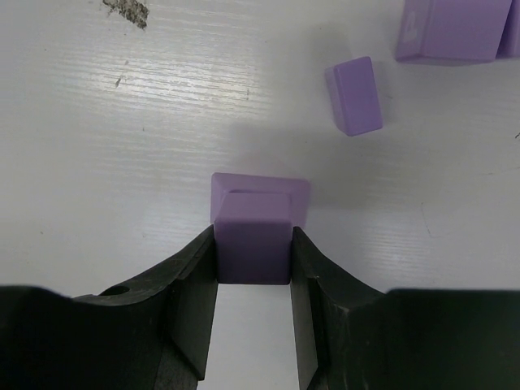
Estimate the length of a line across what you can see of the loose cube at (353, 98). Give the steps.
Physical size ≈ 2.9 cm
Opposite edges: (346, 62), (361, 133)
Size in the image = √((361 - 346)² + (133 - 62)²) = 73 px
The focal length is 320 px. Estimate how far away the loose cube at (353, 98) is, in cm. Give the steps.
Distance from the camera = focal length · physical size / size in the image = 320 · 2.9 / 73 = 12.7 cm
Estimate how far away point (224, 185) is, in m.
0.168
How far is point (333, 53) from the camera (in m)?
0.150
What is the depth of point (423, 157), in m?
0.164
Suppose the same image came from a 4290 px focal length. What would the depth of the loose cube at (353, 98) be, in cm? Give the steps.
Distance from the camera = focal length · physical size / size in the image = 4290 · 2.9 / 73 = 170.4 cm
